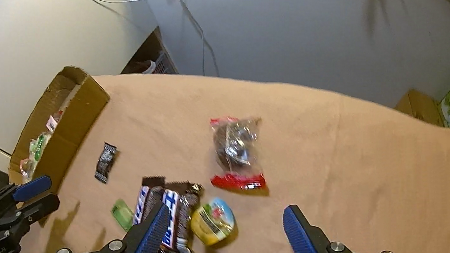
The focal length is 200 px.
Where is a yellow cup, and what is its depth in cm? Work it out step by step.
Position in the image: (214, 221)
Edge pixels: (193, 233), (232, 211)
Size in pixels = √((232 − 193)² + (233 − 211)²) = 45 px
True size ≈ 4.0 cm
Distance = focal length × true size / size in pixels = 200 × 4.0 / 45 = 17.8 cm
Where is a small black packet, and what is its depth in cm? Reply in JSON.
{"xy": [106, 162], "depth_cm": 22.0}
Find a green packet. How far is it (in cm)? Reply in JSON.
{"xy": [122, 214], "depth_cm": 19.6}
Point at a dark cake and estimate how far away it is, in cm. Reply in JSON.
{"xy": [237, 152], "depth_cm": 17.5}
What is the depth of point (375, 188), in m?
0.155
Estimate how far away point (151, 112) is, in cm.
24.3
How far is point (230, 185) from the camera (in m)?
0.175
